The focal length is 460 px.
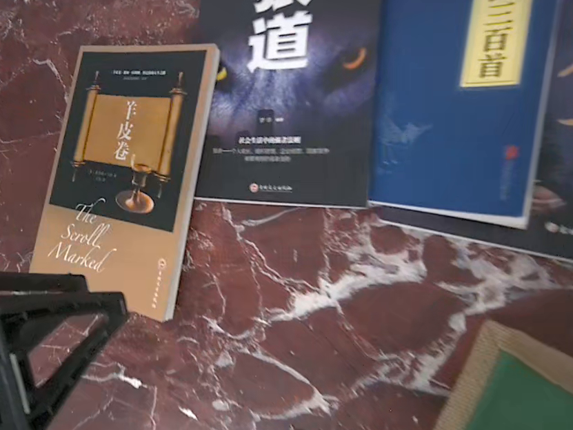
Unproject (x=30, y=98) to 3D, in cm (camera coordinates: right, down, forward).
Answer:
(-25.8, -11.1, 42.0)

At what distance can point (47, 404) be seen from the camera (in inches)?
8.03

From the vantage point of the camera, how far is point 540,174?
350 millimetres

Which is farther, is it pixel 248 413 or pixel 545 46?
pixel 248 413

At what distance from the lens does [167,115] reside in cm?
37.2

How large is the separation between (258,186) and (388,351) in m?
0.14

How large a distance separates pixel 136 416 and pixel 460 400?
0.23 meters

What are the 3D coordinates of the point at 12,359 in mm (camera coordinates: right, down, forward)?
(-120, 60, 185)

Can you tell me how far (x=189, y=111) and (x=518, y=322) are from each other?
26.2cm

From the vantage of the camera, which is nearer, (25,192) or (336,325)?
(336,325)

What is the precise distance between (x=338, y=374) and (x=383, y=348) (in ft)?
0.12

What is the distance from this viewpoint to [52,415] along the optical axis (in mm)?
207

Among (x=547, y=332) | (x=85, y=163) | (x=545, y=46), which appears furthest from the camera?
(x=85, y=163)

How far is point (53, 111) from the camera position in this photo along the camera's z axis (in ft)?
1.36

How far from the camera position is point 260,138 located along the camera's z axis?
14.57 inches

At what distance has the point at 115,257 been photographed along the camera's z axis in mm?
370

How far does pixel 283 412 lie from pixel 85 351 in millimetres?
181

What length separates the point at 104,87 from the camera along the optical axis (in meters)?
0.39

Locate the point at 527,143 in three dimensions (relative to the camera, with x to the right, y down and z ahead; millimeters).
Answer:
(132, -40, 318)

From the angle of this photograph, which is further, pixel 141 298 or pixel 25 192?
pixel 25 192

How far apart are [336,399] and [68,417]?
225 millimetres

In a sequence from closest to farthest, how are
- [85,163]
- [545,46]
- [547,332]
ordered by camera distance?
[545,46]
[547,332]
[85,163]

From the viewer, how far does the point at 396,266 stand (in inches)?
14.50
